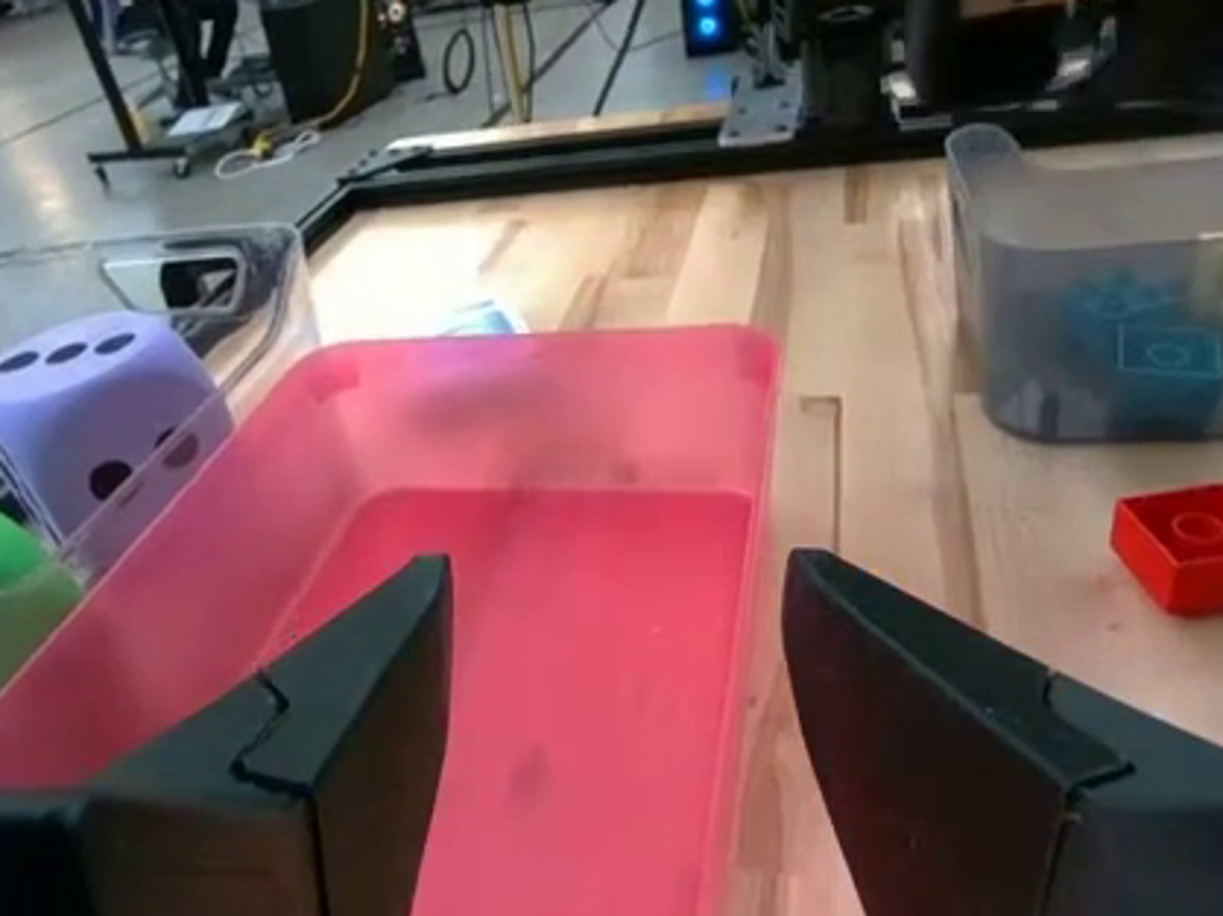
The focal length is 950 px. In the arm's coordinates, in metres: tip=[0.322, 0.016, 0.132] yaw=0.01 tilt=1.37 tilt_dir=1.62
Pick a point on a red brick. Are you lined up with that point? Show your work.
Red brick: pixel (1201, 545)
Where the gripper would land if lowered vertically: below the picture
Offset right in the picture ≈ 0.157 m
Offset up in the picture ≈ 0.125 m
Picture right, in the arm's axes = (cos(yaw), sin(yaw)) = (cos(0.01), sin(0.01)) = (1.000, 0.010)
Picture up, in the arm's axes = (-sin(yaw), cos(yaw)) = (-0.010, 1.000)
Move = offset right · picture right + offset up · picture up = 0.157 · (1.000, 0.010) + 0.125 · (-0.010, 1.000) = (0.156, 0.127) m
Target = tip + move = (0.322, 0.016) + (0.156, 0.127) = (0.478, 0.143) m
Distance to move = √(0.156² + 0.127²) = 0.201 m
Lined up (within 0.02 m)? 0.201 ≥ 0.02, so no
